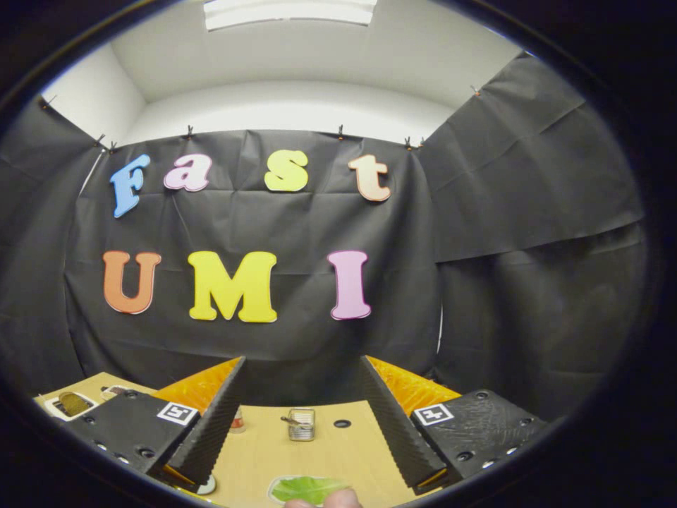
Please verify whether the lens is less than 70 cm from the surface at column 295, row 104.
no
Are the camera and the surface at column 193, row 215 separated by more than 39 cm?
yes
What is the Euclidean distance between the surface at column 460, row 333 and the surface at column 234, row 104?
roughly 181.9 cm
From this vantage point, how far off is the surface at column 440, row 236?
roughly 96.3 cm
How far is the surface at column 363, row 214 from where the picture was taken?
roughly 97.7 cm
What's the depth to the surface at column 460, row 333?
roughly 77.4 cm
